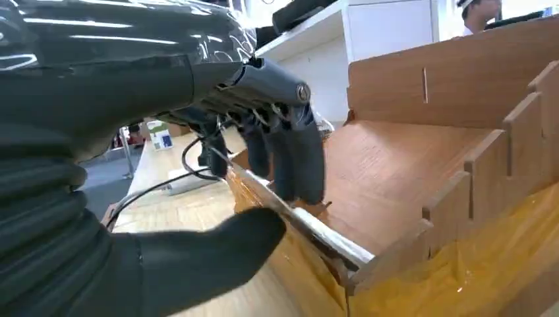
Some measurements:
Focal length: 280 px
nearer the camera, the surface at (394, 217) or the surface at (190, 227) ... The surface at (394, 217).
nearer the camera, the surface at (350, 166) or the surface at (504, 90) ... The surface at (504, 90).
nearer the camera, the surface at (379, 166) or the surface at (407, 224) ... The surface at (407, 224).
